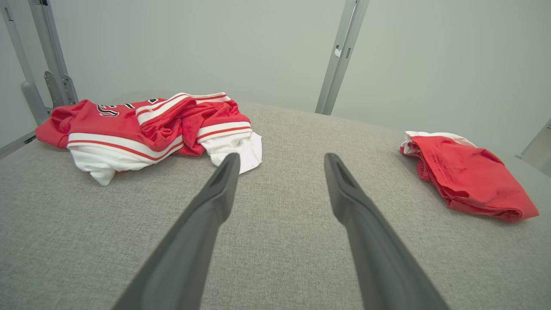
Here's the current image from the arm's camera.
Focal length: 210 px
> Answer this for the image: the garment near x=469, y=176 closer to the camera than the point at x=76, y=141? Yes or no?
No
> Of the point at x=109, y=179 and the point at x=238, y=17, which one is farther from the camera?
The point at x=238, y=17, by depth.
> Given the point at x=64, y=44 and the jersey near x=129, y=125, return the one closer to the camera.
I'd say the jersey near x=129, y=125.
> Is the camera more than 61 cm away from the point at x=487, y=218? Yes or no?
No
